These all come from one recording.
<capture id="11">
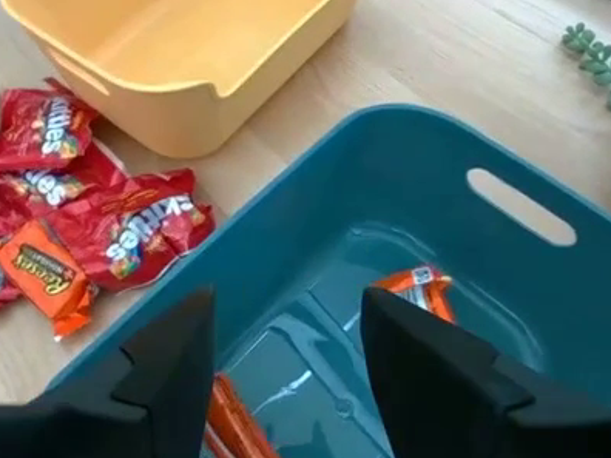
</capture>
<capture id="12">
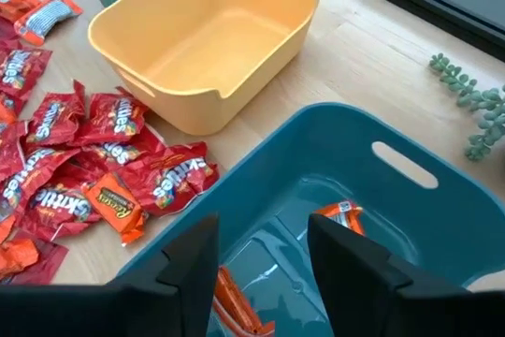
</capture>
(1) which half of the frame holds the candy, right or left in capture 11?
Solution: left
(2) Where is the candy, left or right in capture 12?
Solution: left
